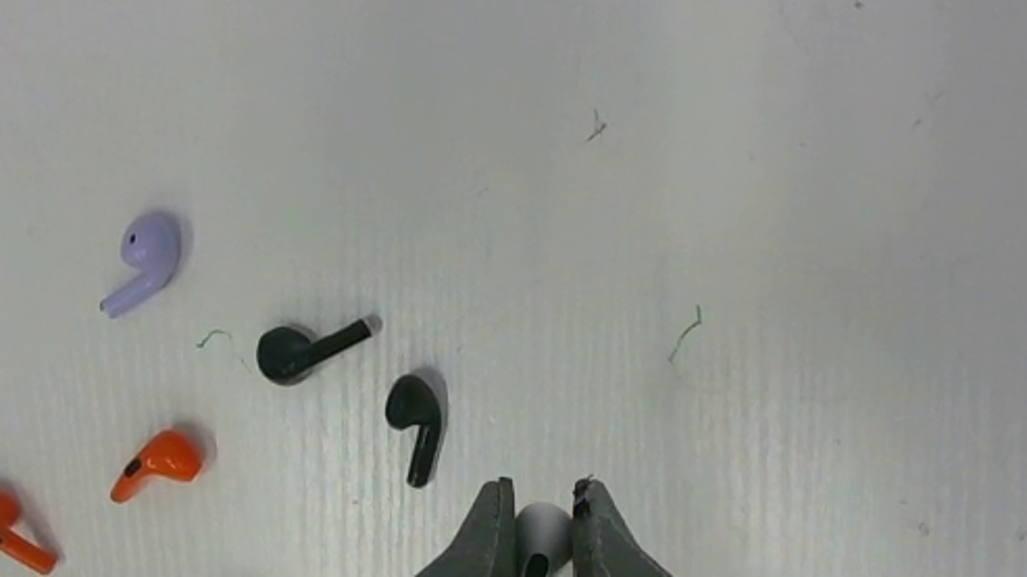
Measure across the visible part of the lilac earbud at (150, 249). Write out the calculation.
Actual size ≈ 2.9 cm
Edge pixels: (130, 308), (163, 214)
Apparent size = sqrt((163 - 130)^2 + (308 - 214)^2) = 100 px
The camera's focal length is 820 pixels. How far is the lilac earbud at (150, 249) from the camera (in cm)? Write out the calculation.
Distance from the camera = focal length * actual size / apparent size = 820 * 2.9 / 100 = 23.8 cm
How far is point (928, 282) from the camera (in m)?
0.211
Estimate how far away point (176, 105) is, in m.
0.224
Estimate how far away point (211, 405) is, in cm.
23.8
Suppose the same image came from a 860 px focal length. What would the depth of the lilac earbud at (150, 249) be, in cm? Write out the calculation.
Distance from the camera = focal length * actual size / apparent size = 860 * 2.9 / 100 = 24.9 cm
